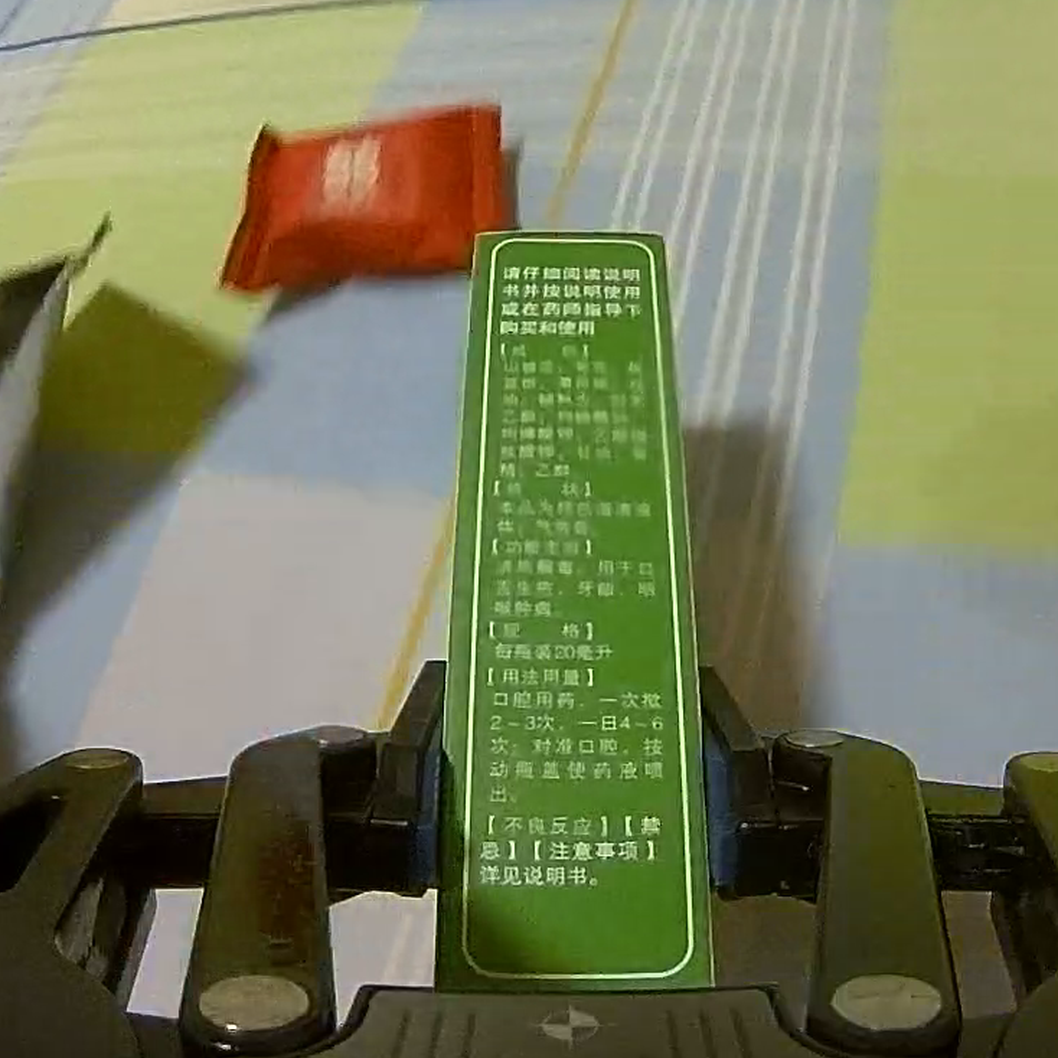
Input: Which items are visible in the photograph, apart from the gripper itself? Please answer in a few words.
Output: A printed medicine box, a sealed packet, a patterned cloth and a partly visible dark object at the left.
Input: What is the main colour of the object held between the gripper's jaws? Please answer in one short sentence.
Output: The object is mainly green.
Input: What's the physical length of the red sachet at 368,195?
Output: close to 6.6 centimetres
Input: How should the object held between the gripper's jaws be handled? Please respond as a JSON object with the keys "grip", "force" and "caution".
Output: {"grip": "hold it by its two opposite long sides", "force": "light to moderate", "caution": "avoid crushing its sides, as it may contain something fragile"}
